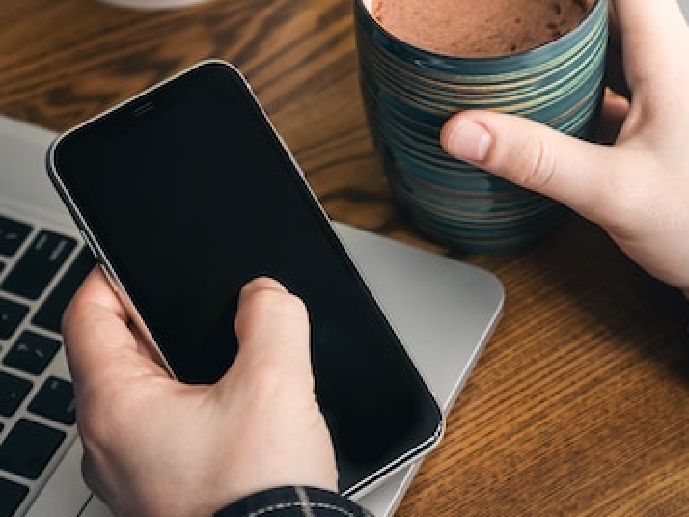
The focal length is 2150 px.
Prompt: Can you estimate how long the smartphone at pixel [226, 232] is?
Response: 0.151m

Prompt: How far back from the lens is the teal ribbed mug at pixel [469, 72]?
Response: 0.675m

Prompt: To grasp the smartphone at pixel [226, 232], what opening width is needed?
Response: 0.070m

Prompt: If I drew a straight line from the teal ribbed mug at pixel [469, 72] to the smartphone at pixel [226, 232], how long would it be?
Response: 0.098m

